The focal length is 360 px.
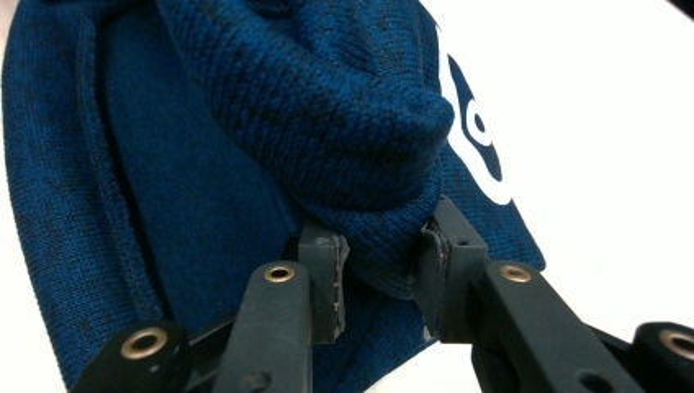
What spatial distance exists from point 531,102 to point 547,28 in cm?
9.6

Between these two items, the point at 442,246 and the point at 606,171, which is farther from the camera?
the point at 606,171

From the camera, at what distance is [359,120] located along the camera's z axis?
7.0 cm

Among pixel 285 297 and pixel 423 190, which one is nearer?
pixel 285 297

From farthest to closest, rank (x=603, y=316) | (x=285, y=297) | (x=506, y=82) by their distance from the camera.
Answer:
(x=506, y=82) → (x=603, y=316) → (x=285, y=297)

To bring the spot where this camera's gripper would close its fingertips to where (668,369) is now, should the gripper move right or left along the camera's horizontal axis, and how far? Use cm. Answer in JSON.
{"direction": "right", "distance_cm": 3.8}

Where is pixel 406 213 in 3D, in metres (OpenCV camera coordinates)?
(0.015, 0.004, 0.086)

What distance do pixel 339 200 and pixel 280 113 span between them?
0.078ft

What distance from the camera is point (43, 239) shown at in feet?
0.356

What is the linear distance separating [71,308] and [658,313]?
0.248m

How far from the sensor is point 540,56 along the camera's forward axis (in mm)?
264

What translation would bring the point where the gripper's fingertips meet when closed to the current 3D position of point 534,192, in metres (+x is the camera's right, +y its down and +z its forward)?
(0.096, -0.009, 0.086)

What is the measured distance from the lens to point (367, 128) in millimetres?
71

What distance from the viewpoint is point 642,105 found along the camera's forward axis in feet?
0.863

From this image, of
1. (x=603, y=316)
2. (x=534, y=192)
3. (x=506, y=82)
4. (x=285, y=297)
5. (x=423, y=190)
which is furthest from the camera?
(x=506, y=82)

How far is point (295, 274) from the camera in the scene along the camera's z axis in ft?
0.228

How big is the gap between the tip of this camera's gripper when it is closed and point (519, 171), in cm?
13.1

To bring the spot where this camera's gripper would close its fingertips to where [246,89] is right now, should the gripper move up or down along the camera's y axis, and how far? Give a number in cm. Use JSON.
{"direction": "up", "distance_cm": 2.8}

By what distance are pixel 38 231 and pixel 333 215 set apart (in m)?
0.097

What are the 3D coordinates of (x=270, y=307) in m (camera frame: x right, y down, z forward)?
(-0.013, 0.019, 0.061)

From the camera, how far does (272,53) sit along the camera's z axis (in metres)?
0.070

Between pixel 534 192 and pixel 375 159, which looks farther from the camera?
pixel 534 192

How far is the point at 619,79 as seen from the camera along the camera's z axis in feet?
0.897

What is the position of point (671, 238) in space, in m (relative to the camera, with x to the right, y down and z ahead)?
(0.189, 0.024, 0.205)

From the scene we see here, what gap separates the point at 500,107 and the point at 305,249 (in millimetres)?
197

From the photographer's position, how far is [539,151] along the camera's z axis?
0.216 meters

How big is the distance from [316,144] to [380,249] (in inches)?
1.18
